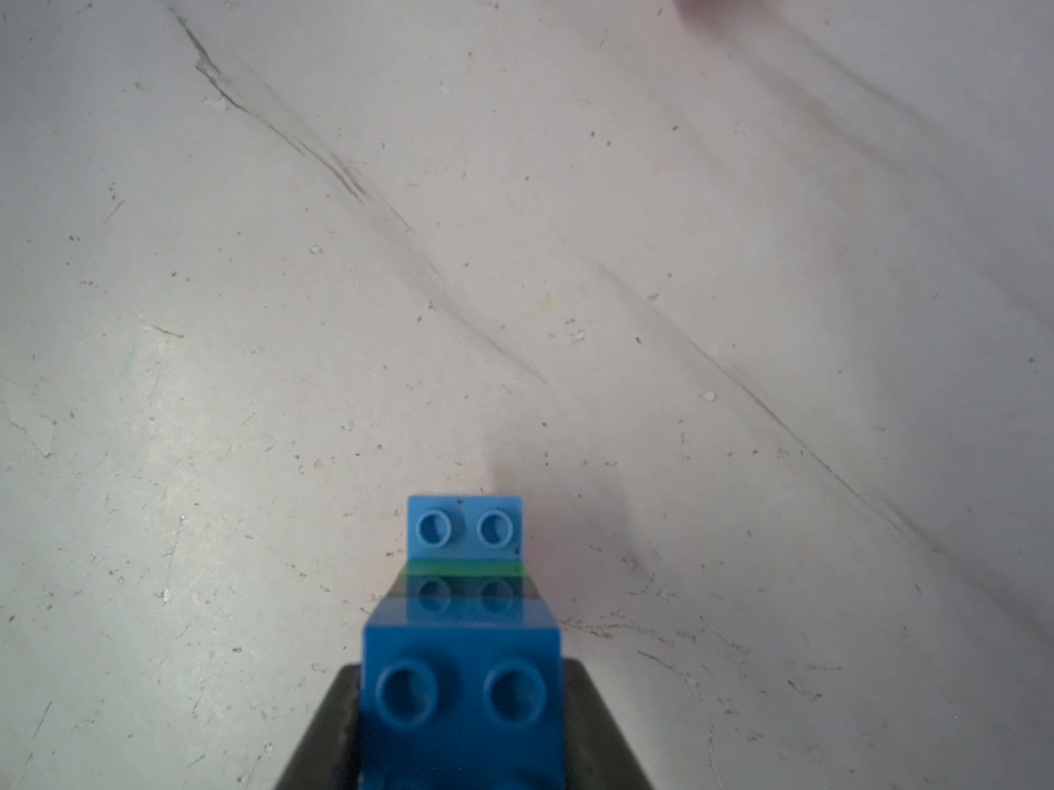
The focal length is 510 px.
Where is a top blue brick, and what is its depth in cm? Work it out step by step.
Location: (456, 527)
Edge pixels: (408, 528), (522, 528)
Size in the image = 522 − 408 = 114 px
Physical size ≈ 2.6 cm
Distance = focal length × physical size ÷ size in the image = 510 × 2.6 ÷ 114 = 11.6 cm
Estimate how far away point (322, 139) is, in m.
0.212
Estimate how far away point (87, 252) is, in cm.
21.0
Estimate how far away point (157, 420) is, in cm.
20.2
